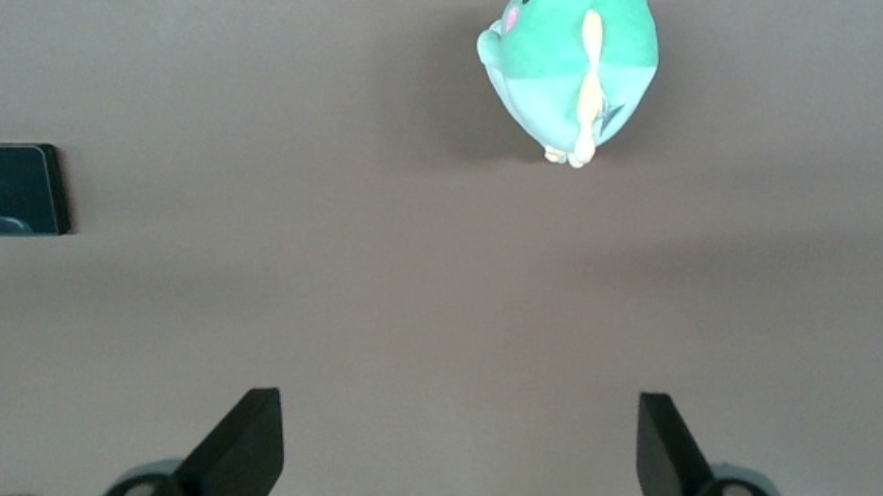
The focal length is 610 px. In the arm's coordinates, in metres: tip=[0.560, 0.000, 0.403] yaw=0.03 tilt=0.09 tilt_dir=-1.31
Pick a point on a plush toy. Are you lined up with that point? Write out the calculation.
Plush toy: at (570, 54)
Spot straight below the gripper: (480, 163)
Error right in the picture ≈ 0.058 m
Error up in the picture ≈ 0.096 m
Picture right, in the arm's axes = (cos(yaw), sin(yaw)) = (cos(0.03), sin(0.03)) = (1.000, 0.030)
Picture up, in the arm's axes = (-sin(yaw), cos(yaw)) = (-0.030, 1.000)
Move = error right · picture right + error up · picture up = 0.058 · (1.000, 0.030) + 0.096 · (-0.030, 1.000) = (0.055, 0.098) m
Goal = tip + move = (0.560, 0.000) + (0.055, 0.098) = (0.615, 0.098) m
Length of the move = √(0.055² + 0.098²) = 0.112 m
Lined up (within 0.02 m)? 0.112 ≥ 0.02, so no
